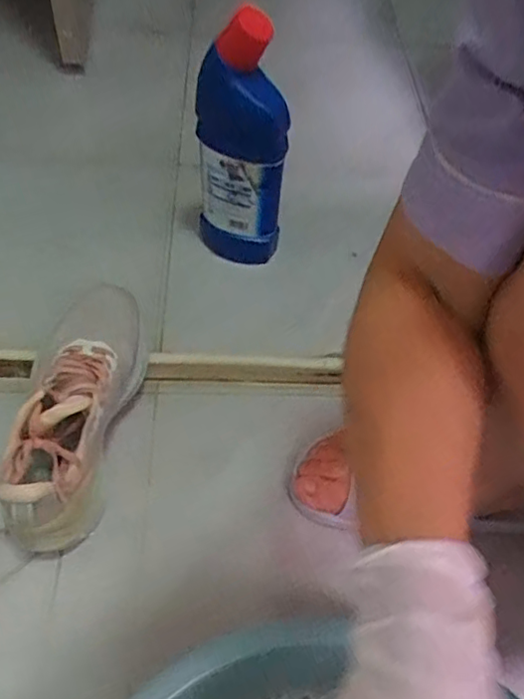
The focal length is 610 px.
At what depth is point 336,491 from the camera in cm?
55.6

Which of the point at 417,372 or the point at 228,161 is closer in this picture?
the point at 417,372

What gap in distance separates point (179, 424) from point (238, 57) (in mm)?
376

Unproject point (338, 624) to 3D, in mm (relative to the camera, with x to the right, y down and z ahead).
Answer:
(49, 178, 390)

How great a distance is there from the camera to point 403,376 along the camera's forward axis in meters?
0.314

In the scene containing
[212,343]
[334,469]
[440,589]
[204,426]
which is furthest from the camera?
[212,343]

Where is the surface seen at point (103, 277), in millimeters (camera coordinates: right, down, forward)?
(-308, -139, 1191)

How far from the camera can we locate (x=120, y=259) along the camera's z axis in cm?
117.4

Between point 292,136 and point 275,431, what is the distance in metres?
0.323

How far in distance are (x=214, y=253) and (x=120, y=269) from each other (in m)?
0.474

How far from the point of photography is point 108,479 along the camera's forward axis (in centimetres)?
58.4

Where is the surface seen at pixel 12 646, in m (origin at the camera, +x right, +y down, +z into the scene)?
(-0.200, 0.239, 0.485)

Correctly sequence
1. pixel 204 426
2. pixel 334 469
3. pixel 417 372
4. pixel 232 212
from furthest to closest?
1. pixel 232 212
2. pixel 204 426
3. pixel 334 469
4. pixel 417 372

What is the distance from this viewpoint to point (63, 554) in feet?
1.736

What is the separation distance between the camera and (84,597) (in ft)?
1.683

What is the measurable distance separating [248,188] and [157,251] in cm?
59.8

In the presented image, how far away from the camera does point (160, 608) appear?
0.518 m

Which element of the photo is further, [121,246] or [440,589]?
[121,246]

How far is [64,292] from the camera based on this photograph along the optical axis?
1156mm

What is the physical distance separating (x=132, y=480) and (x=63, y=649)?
0.516 feet

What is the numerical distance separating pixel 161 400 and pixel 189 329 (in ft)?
0.541

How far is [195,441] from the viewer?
2.049 feet

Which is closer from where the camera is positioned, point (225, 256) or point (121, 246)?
point (225, 256)
